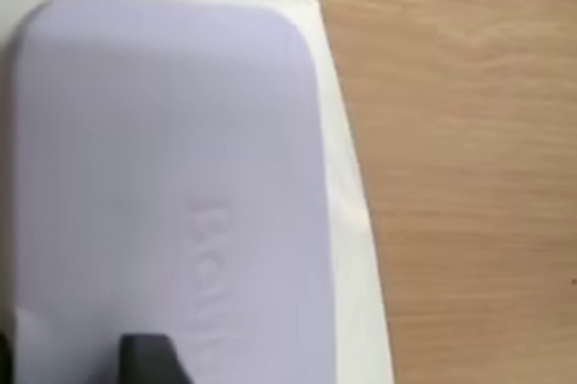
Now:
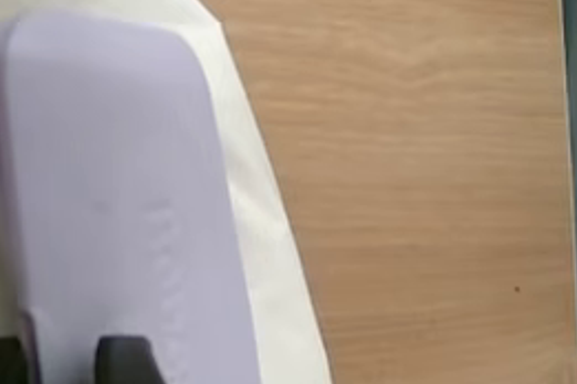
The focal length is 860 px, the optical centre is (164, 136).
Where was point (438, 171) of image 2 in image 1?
[502, 156]
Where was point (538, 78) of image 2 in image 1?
out of view
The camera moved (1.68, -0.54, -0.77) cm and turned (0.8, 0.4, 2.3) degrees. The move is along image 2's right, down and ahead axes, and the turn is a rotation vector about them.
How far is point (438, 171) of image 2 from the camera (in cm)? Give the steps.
Match in image 1: (502, 156)
Lens distortion: small
Corrected for the turn = (502, 156) rotated by (-0.8, -0.4, -2.3) degrees = (496, 155)
Parallax in x = 496 - 438 = 58 px
Pixels from centre = 496 - 164 = 332 px
Depth = (focal length * move right - pixels from centre * move ahead) / parallax = (860 * 1.68 - 332 * (-0.77)) / 58 = (1444.8 - (-255.64)) / 58 = 1700.44 / 58 = 29.3 cm
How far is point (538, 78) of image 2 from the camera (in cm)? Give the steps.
Match in image 1: out of view, so can't triangulate
Depth by eye ≈ 32.3 cm
